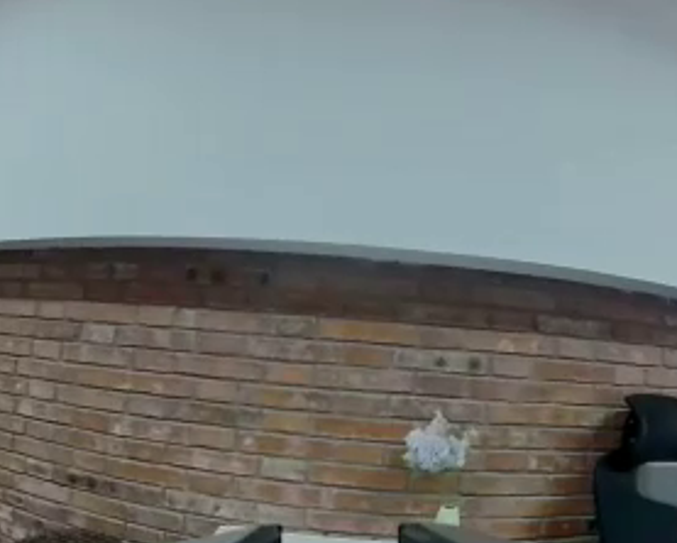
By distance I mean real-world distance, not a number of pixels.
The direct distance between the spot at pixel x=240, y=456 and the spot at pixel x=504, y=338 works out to 73.1 centimeters.
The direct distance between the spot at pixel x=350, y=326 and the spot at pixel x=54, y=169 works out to 91.9 centimeters.
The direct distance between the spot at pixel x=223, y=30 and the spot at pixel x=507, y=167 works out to 85.7 centimeters.
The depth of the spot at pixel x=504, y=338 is 87.8 centimeters.
